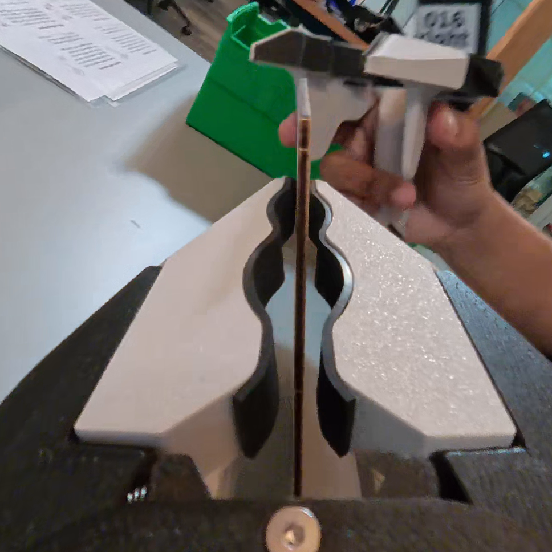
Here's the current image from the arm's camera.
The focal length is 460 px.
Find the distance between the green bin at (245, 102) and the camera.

Around 15.7 inches.

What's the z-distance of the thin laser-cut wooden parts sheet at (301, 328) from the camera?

Roughly 6.4 inches from the viewpoint.

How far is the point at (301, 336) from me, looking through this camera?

6.5 inches, roughly.

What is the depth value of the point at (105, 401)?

The camera is 2.9 inches from the point at (105, 401).

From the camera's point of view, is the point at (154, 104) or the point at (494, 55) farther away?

The point at (494, 55) is more distant.

